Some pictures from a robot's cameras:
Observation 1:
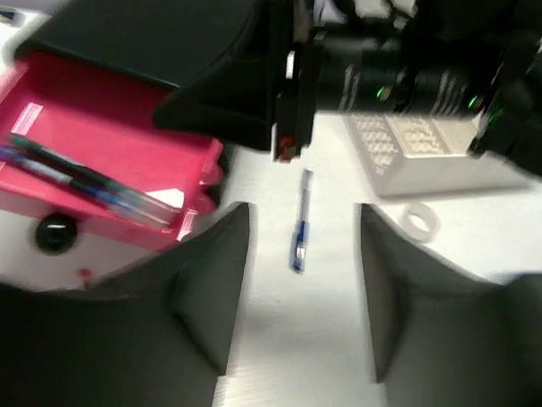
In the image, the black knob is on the left.
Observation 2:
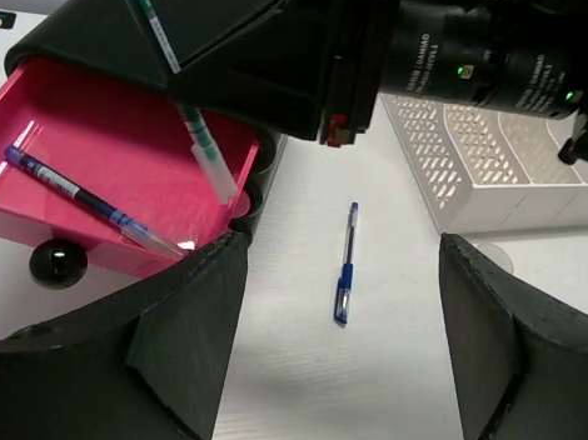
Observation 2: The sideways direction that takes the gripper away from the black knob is right.
